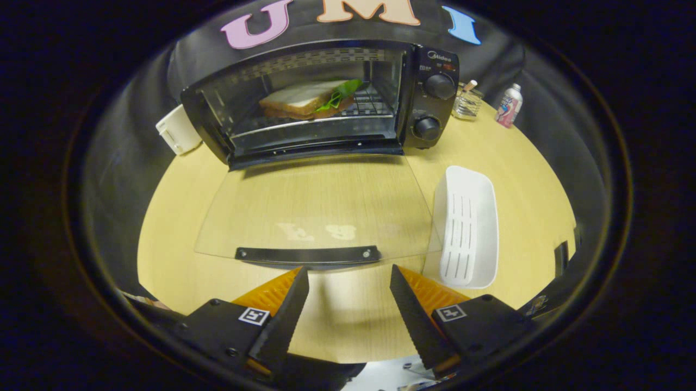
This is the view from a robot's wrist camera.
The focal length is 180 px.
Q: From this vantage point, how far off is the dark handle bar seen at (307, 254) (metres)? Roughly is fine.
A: 0.18 m
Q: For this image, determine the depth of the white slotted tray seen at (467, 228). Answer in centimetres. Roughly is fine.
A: 19 cm
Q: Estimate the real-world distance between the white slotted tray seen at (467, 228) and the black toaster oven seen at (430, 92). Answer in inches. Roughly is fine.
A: 8 in
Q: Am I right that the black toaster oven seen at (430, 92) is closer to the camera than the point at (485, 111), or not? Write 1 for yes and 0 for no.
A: 1
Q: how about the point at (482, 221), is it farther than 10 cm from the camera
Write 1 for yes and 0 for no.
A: 1
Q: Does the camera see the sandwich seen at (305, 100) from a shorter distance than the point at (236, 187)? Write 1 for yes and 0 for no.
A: 1
